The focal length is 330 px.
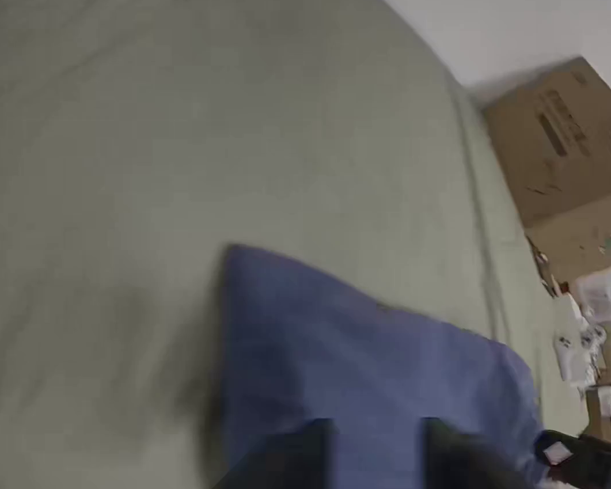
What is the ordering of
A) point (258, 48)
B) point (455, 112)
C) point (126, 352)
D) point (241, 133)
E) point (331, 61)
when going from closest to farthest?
point (126, 352) → point (241, 133) → point (258, 48) → point (331, 61) → point (455, 112)

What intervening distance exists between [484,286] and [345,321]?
0.297m

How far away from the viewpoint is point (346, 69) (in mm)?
381

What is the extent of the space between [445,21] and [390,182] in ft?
3.030

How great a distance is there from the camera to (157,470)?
0.358ft

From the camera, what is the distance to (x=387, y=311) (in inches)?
9.28

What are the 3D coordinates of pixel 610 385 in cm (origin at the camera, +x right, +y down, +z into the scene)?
(163.0, 73.8, 111.3)

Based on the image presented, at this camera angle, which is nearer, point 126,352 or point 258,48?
point 126,352

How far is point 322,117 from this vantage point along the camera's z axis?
29.7cm

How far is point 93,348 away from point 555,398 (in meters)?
0.754

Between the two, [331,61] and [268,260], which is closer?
[268,260]

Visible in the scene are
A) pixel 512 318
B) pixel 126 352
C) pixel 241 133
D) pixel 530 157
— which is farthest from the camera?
pixel 530 157

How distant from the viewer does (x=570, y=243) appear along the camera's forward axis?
820 mm

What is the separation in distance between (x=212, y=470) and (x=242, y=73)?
0.270 meters

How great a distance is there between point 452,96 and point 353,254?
776 mm

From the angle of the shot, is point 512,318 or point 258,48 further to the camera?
point 512,318

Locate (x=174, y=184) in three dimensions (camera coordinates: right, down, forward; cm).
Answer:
(-7.3, -3.4, 17.5)

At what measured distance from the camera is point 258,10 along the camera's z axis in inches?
12.11

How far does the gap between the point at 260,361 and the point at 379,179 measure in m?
0.225

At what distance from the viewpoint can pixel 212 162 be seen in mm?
197

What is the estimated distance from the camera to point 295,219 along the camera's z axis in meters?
0.223

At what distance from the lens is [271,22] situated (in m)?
0.313

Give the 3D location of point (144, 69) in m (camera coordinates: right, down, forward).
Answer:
(-0.112, -0.117, 0.188)
